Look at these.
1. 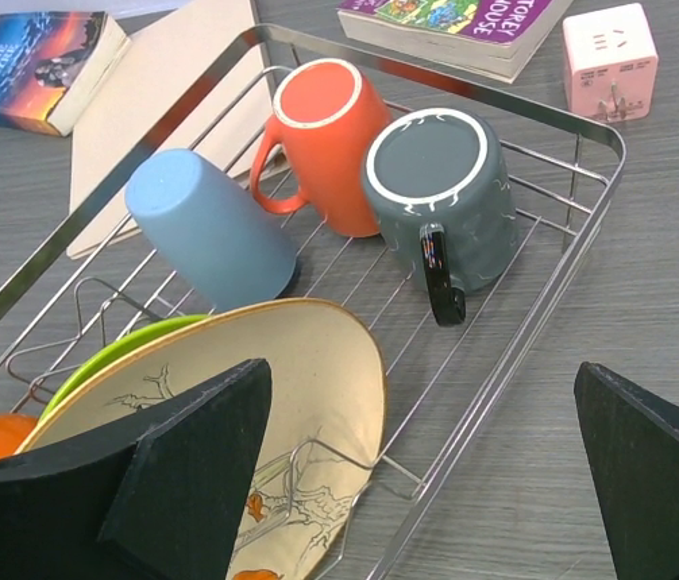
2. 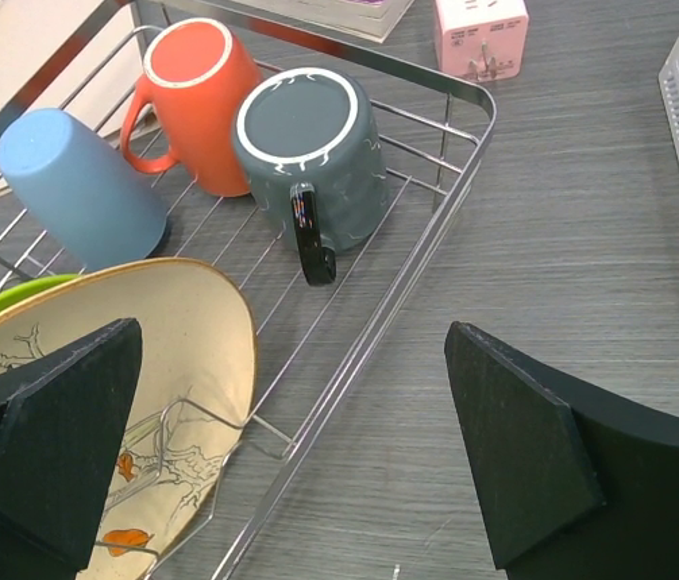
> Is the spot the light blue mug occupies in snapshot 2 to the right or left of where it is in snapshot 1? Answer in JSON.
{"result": "left"}
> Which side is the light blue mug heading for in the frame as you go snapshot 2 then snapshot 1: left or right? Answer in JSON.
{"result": "right"}
